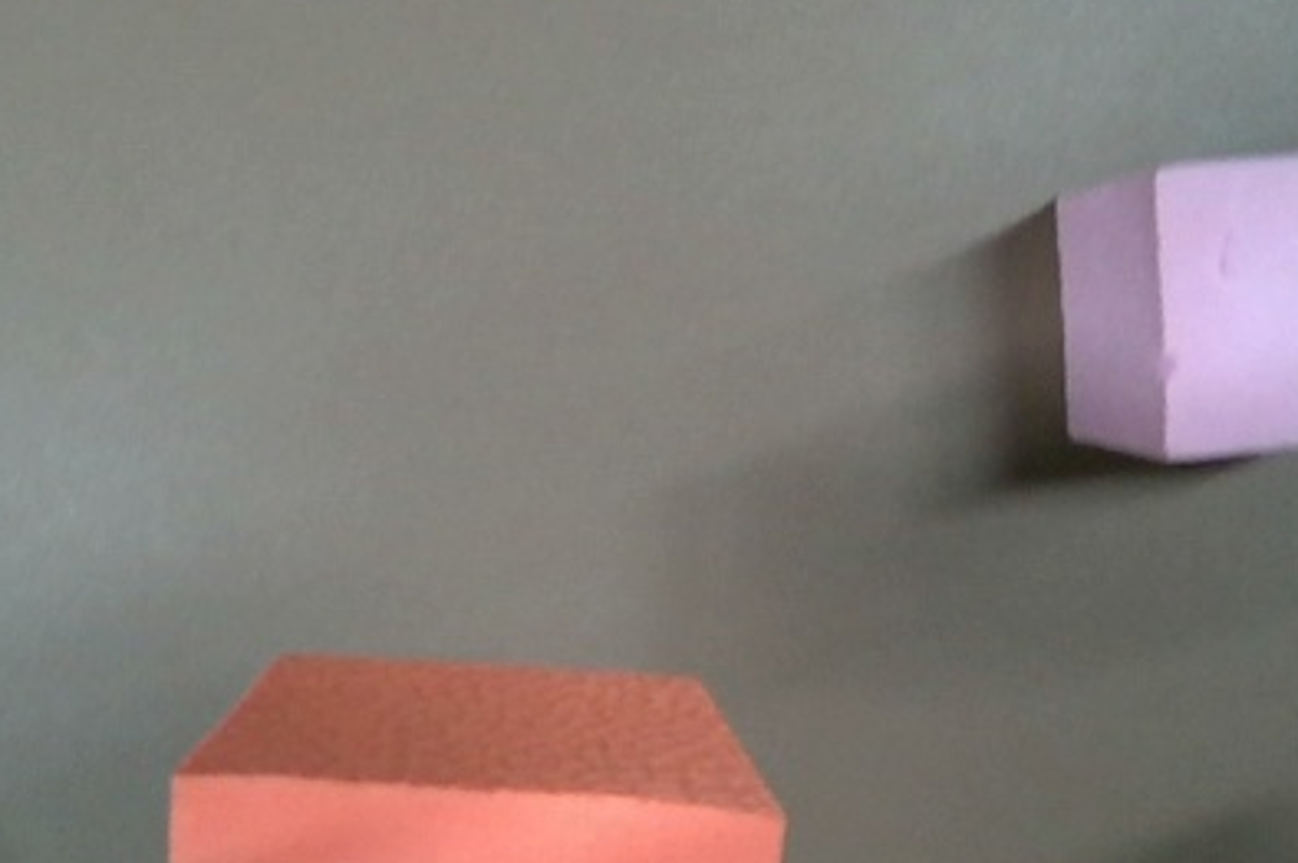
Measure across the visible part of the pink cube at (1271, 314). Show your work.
True size ≈ 5.8 cm
Opposite edges: (1259, 158), (1283, 447)
Size in the image = √((1283 − 1259)² + (447 − 158)²) = 290 px
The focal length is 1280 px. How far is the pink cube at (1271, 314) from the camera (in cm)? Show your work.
Distance from the camera = focal length × true size ÷ size in the image = 1280 × 5.8 ÷ 290 = 25.6 cm
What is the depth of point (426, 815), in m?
0.12
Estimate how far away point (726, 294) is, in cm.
31.9
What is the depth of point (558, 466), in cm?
32.6
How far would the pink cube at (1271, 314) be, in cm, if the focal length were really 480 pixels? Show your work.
Distance from the camera = focal length × true size ÷ size in the image = 480 × 5.8 ÷ 290 = 9.6 cm
